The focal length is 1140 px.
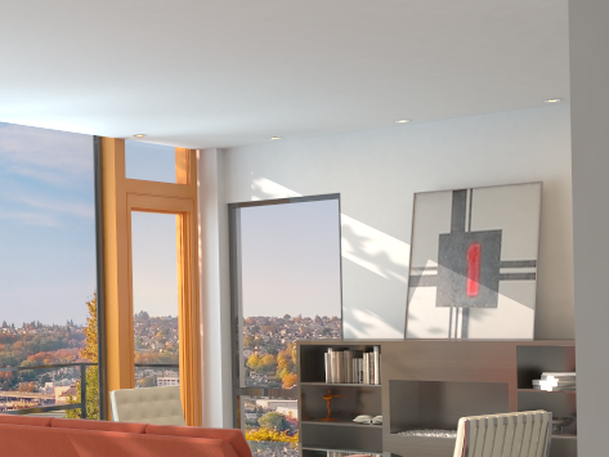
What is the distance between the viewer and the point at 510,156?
10.3 meters

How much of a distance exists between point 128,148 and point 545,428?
5.74 metres

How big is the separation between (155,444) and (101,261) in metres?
5.08

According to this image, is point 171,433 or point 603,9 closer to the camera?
point 603,9

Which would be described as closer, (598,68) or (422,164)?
(598,68)

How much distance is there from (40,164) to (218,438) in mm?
5185

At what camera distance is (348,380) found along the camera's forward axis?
10440 mm

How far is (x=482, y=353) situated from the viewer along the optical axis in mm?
9608

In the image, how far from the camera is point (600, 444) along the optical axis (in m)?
3.87

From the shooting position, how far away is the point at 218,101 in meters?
9.25

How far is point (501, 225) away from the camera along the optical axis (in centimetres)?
1010

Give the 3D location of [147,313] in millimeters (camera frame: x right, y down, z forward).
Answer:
(-1580, 852, 11390)

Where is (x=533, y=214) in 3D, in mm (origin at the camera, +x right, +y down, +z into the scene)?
(1920, -109, 9957)

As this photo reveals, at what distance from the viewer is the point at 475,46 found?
7.69 metres

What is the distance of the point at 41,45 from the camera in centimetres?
708

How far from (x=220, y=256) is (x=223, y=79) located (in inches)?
150

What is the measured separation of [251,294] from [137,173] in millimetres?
1744

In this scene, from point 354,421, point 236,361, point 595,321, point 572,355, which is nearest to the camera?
point 595,321

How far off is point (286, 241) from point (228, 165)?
1.06m

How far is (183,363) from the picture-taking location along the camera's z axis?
38.7 ft

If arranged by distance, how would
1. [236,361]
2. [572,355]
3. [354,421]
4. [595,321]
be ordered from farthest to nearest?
[236,361]
[354,421]
[572,355]
[595,321]

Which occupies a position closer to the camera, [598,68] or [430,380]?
[598,68]

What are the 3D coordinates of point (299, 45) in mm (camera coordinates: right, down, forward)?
(-42, -1159, 7414)
